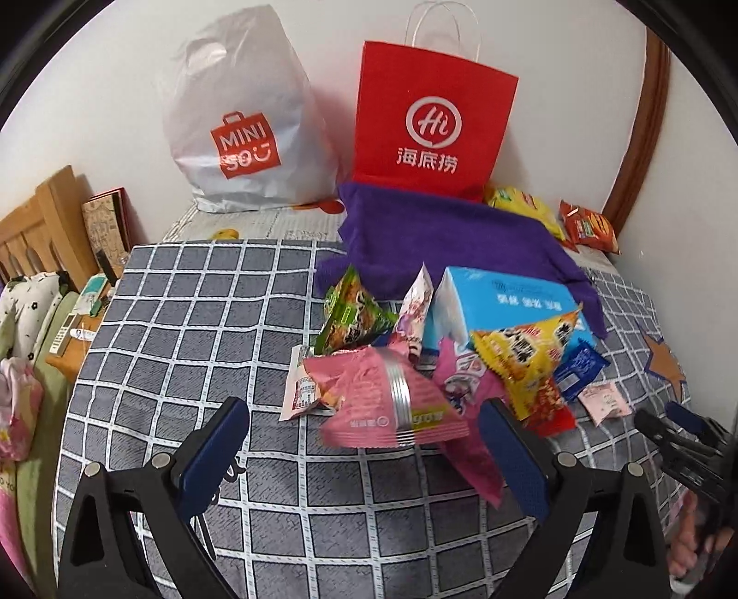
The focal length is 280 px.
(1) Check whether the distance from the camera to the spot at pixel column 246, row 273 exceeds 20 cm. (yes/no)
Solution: yes
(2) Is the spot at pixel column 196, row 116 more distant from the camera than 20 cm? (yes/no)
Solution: yes
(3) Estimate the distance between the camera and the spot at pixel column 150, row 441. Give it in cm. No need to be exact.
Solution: 16
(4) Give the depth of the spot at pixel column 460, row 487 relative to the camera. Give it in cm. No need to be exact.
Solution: 17
